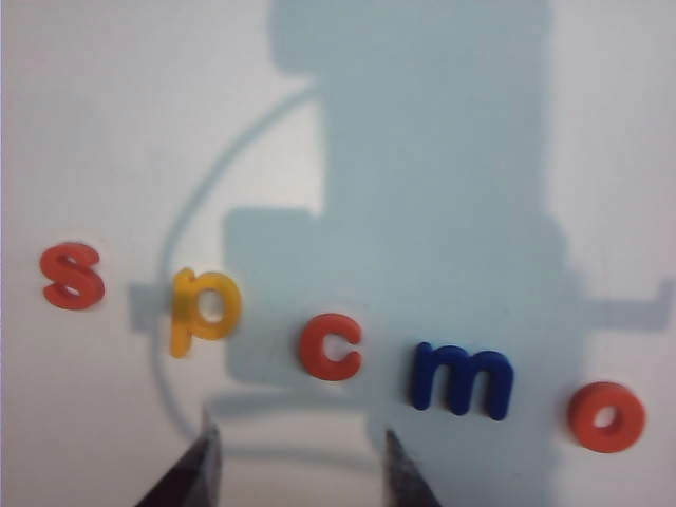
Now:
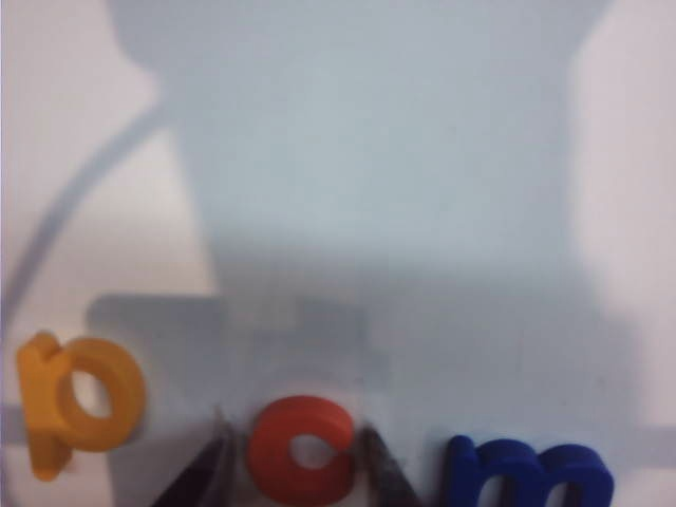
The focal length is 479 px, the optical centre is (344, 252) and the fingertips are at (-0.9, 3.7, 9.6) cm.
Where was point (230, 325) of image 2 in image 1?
[298, 258]
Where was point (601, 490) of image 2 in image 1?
[506, 377]
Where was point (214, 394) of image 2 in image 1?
[282, 309]
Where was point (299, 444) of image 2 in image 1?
[328, 341]
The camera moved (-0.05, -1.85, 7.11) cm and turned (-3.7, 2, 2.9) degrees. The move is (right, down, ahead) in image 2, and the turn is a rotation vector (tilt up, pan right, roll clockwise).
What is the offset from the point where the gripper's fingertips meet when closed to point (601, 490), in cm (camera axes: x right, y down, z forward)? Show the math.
In image 1: (506, 377)
Lens distortion: small
Without the rotation = (506, 377) rotated by (3.7, -2, -2.9) degrees = (491, 336)
Disparity in y = 336 - 490 = -154 px
Pixels from centre = 336 - 252 = 84 px
Depth = (focal length * move down - pixels from centre * move ahead) / disparity = (479 * (-1.85) - 84 * 7.11) / (-154) = (-886.15 - 597.24) / (-154) = -1483.39 / (-154) = 9.6 cm
Right of the camera = (x - centre x) * depth / focal length = (601 - 344) * 9.6 / 479 = 5.2 cm
Down from the camera = (y - centre y) * depth / focal length = (490 - 252) * 9.6 / 479 = 4.8 cm
Offset = (right, down, depth) - fingertips = (5.2, 4.8, 9.6) - (-0.9, 3.7, 9.6) = (6.1, 1.1, 0.0) cm
Between the fingers? no
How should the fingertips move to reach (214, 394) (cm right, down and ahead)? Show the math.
In image 1: (282, 309)
Lens distortion: small
Without the rotation = (282, 309) rotated by (3.7, -2, -2.9) degrees = (268, 282)
Disparity in y = 282 - 394 = -112 px
Pixels from centre = 282 - 252 = 30 px
Depth = (focal length * move down - pixels from centre * move ahead) / disparity = (479 * (-1.85) - 30 * 7.11) / (-112) = (-886.15 - 213.3) / (-112) = -1099.45 / (-112) = 9.8 cm
Right of the camera = (x - centre x) * depth / focal length = (214 - 344) * 9.8 / 479 = -2.7 cm
Down from the camera = (y - centre y) * depth / focal length = (394 - 252) * 9.8 / 479 = 2.9 cm
Offset = (right, down, depth) - fingertips = (-2.7, 2.9, 9.8) - (-0.9, 3.7, 9.6) = (-1.8, -0.8, 0.2) cm
Between the fingers? maybe
